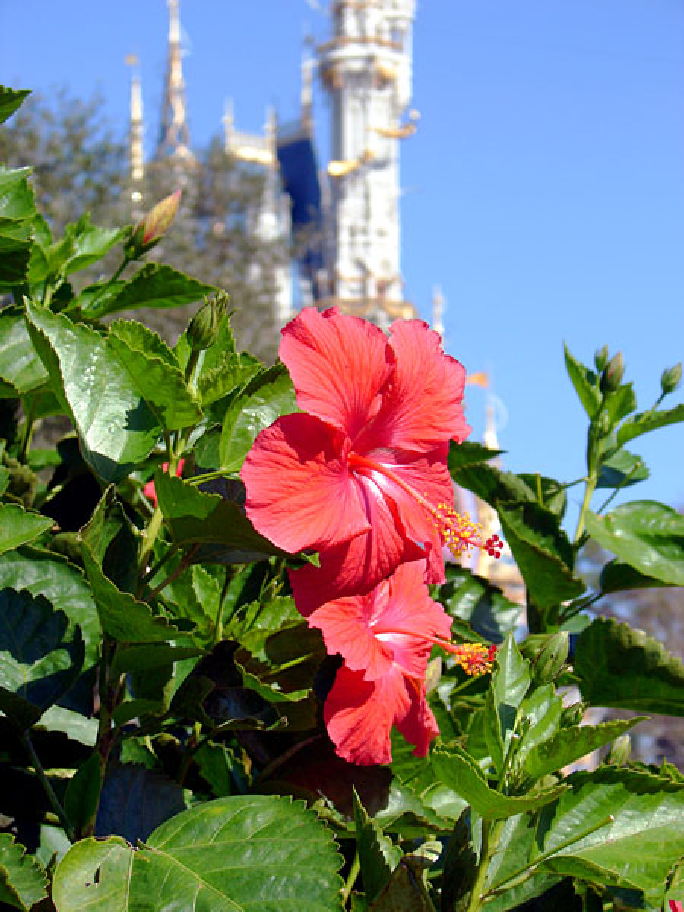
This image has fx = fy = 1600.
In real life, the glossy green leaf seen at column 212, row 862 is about 10.4cm long.
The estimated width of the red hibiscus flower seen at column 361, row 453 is 11.1cm.
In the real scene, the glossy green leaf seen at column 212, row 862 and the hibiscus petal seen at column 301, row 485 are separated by 14.8cm, point to point.
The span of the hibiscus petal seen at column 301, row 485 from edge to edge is 5.4cm.
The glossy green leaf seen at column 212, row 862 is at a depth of 59.8cm.
